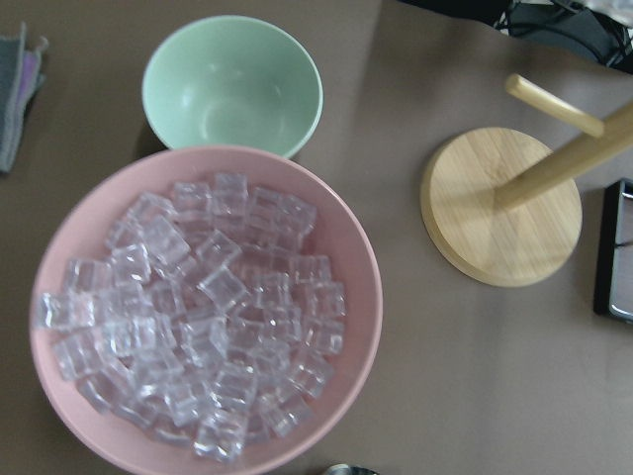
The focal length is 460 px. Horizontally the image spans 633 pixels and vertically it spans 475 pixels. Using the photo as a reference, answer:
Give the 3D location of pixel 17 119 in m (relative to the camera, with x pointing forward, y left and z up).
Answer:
(0.383, 0.252, 0.098)

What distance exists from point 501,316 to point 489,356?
1.56 inches

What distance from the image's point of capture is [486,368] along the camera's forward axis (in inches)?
15.63

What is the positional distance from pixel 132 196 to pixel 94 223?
2.9 centimetres

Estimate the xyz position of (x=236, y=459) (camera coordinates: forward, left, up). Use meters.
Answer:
(0.278, 0.049, -0.136)

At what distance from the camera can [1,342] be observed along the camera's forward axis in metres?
0.339

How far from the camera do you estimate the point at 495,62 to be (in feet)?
1.640

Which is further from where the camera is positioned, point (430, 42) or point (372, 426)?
point (430, 42)

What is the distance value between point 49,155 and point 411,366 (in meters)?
0.353

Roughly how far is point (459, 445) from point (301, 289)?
0.185 meters

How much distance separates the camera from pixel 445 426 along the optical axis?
375 millimetres

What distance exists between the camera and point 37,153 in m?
0.383

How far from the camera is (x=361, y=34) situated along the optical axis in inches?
18.96

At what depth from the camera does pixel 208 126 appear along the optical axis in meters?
0.412

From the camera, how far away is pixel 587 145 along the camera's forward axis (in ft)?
1.059

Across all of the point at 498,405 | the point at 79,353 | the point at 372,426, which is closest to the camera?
the point at 79,353

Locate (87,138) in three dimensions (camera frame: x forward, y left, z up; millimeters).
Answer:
(395, 199, 85)

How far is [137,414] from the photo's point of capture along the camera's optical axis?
11.14 inches

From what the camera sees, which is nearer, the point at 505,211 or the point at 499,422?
the point at 499,422

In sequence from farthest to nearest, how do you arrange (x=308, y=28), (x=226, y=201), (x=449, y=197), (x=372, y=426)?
(x=308, y=28) > (x=449, y=197) > (x=372, y=426) > (x=226, y=201)

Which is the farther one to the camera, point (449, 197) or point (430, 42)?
point (430, 42)

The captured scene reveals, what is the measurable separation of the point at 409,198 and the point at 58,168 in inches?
12.18

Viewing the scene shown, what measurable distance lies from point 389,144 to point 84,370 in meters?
0.321
